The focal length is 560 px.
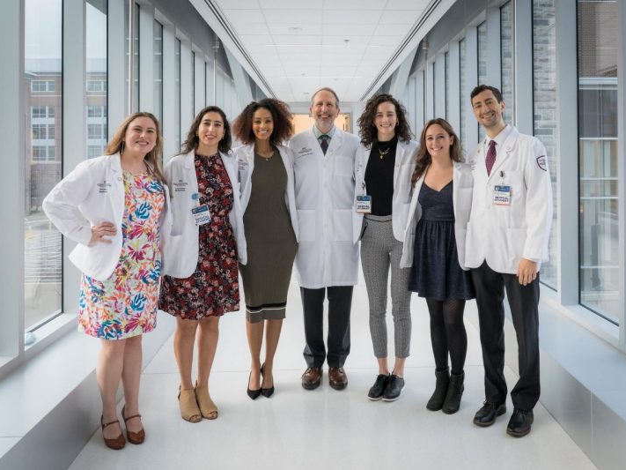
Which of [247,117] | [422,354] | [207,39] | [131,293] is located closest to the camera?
[131,293]

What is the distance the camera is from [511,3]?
4.93 m

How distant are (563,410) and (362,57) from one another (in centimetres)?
755

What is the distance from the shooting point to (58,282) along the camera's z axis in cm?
394

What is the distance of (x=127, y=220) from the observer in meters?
2.67

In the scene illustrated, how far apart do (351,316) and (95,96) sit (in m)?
3.04

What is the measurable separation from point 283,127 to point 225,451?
1.85 metres

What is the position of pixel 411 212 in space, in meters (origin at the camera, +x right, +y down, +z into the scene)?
(0.55, -0.12, 3.13)

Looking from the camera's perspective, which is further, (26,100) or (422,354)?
(422,354)

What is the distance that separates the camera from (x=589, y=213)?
398cm

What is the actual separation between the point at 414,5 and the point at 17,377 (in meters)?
5.47

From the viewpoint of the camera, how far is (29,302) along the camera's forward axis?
354 centimetres

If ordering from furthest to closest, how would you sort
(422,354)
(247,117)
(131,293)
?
(422,354), (247,117), (131,293)

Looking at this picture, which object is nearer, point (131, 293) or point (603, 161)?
point (131, 293)

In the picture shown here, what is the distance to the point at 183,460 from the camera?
2671mm

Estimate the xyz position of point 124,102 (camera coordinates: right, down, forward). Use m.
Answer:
(-1.51, -1.06, 4.53)

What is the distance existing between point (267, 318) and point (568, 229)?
2.32 m

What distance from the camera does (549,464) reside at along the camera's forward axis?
8.43 feet

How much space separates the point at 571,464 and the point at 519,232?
1.10m

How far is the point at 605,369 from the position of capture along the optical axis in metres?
2.92

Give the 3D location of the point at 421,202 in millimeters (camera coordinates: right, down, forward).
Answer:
(606, -182, 3127)

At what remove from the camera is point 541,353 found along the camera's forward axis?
3.25m

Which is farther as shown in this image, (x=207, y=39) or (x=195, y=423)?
(x=207, y=39)
